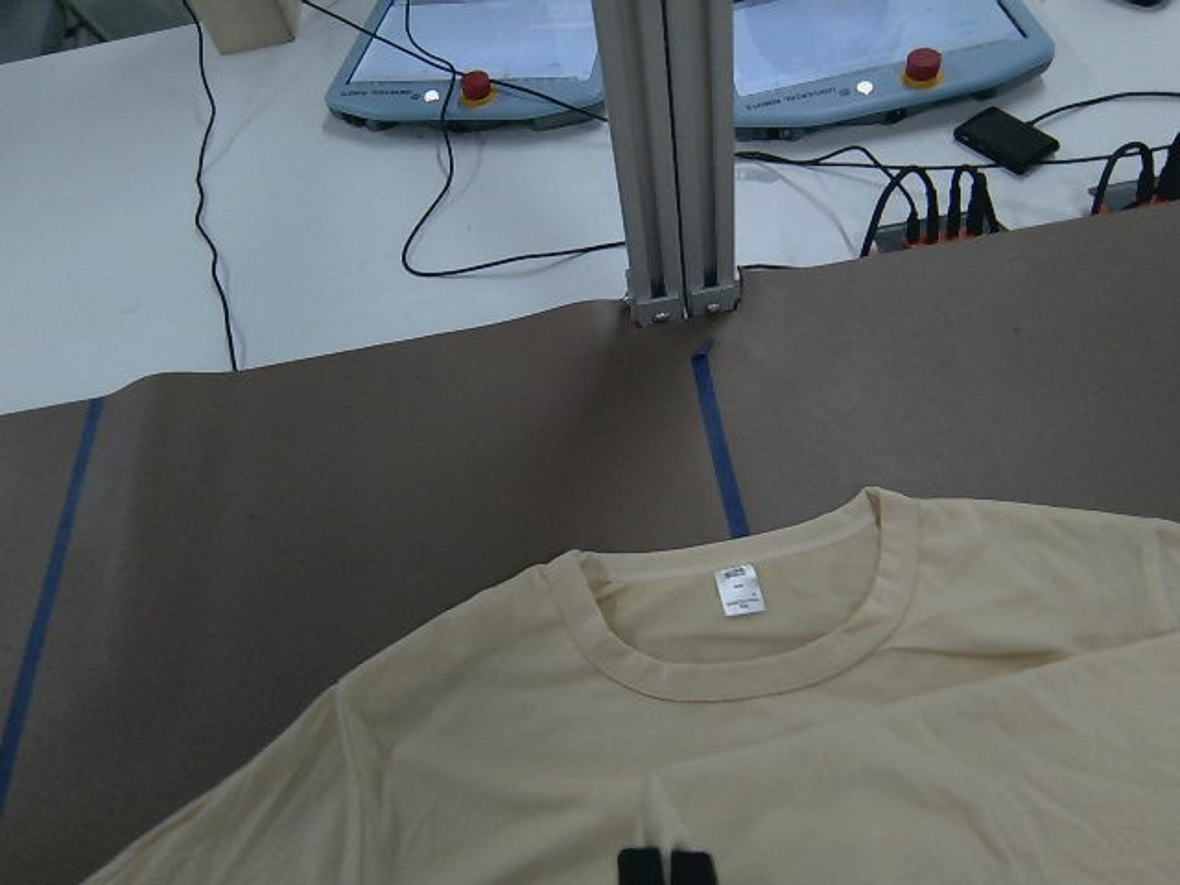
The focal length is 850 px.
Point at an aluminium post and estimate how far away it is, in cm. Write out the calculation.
Pixel: (662, 166)
Edges: (615, 163), (734, 161)
Size in pixels = sqrt((734 - 615)^2 + (163 - 161)^2) = 119 px
Physical size ≈ 6.2 cm
Distance from the camera = focal length * physical size / size in pixels = 850 * 6.2 / 119 = 44.3 cm
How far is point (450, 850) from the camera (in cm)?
38.5
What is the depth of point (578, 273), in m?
0.72
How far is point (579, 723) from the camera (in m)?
0.41
